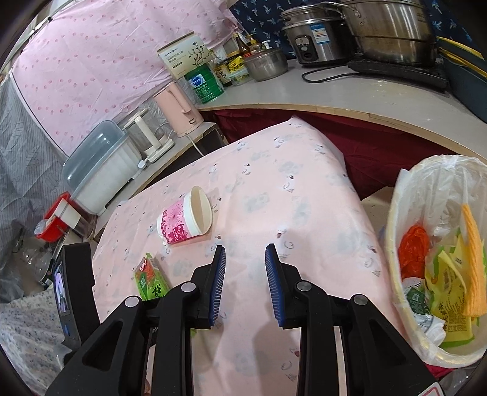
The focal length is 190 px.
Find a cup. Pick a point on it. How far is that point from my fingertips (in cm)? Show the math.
Where the fingertips would meet: pixel (246, 256), depth ≈ 12.9 cm
Cup: pixel (183, 219), depth ≈ 25.2 cm
Ahead = object depth - fingertip depth = 25.2 - 12.9 = 12.3 cm
Right of the fingertips ≈ -8.7 cm
Down from the fingertips ≈ -1.6 cm
Total distance = sqrt(ahead^2 + right^2 + down^2) = sqrt(12.3^2 + (-8.7)^2 + (-1.6)^2) = 15.2 cm
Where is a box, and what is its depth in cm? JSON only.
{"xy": [149, 279], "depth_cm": 22.4}
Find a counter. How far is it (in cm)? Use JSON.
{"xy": [304, 91], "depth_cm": 38.9}
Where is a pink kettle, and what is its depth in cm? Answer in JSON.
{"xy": [180, 110], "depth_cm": 69.9}
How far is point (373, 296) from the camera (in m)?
0.12
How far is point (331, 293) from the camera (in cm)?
14.0
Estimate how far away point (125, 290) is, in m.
0.27
